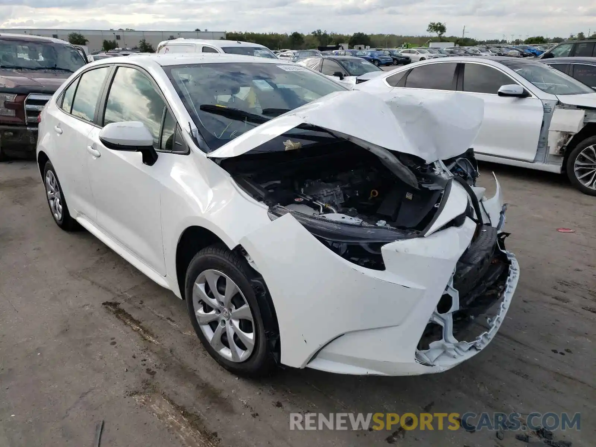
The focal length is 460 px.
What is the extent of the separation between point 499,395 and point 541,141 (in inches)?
186

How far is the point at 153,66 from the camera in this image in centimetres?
321

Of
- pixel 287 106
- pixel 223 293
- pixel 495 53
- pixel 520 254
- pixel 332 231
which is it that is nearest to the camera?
pixel 332 231

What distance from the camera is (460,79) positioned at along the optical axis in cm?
698

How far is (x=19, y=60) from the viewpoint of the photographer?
847 centimetres

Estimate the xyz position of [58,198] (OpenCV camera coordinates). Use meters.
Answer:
(-2.42, -0.25, 4.64)

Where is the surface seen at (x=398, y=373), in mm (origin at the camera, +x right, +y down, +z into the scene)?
(464, 689, 2111)

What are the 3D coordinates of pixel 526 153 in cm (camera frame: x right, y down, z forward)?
(317, -97, 636)

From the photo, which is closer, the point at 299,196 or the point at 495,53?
the point at 299,196

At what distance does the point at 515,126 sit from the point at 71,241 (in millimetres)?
5806

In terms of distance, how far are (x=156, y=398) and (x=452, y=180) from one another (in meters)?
2.18

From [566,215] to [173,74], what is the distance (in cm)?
458

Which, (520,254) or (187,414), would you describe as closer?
(187,414)

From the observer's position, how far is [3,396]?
258 centimetres

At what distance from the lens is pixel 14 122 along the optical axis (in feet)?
24.7

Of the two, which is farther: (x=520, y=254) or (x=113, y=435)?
(x=520, y=254)

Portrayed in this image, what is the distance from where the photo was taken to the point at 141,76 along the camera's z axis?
3.26 meters

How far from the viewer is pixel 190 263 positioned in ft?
8.95

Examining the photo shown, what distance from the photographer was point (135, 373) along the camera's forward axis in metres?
2.75

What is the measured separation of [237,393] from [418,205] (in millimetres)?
1502

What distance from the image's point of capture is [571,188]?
20.5ft

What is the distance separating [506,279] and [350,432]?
4.25 feet

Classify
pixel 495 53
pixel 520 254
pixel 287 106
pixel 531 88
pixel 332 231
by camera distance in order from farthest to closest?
pixel 495 53, pixel 531 88, pixel 520 254, pixel 287 106, pixel 332 231
